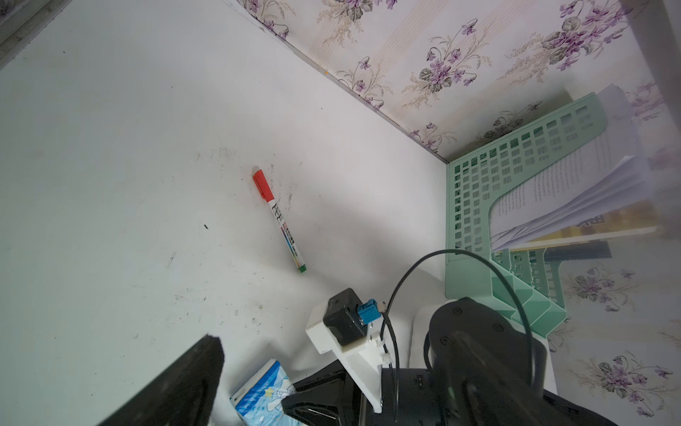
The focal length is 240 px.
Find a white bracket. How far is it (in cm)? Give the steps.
Position in the image: (363, 357)
Edges: (342, 364), (377, 331)
Apparent size = √((377 - 342)² + (364 - 331)²) = 48 px
Physical size ≈ 4.1 cm
Depth = focal length × physical size / apparent size = 240 × 4.1 / 48 = 20.5 cm
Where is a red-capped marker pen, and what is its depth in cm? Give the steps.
Position in the image: (259, 178)
Edges: (256, 172), (302, 271)
Apparent size = √((302 - 256)² + (271 - 172)²) = 109 px
Physical size ≈ 14.0 cm
Depth = focal length × physical size / apparent size = 240 × 14.0 / 109 = 30.8 cm
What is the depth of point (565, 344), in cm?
69.1
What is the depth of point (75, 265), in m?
0.22
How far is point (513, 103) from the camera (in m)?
0.51
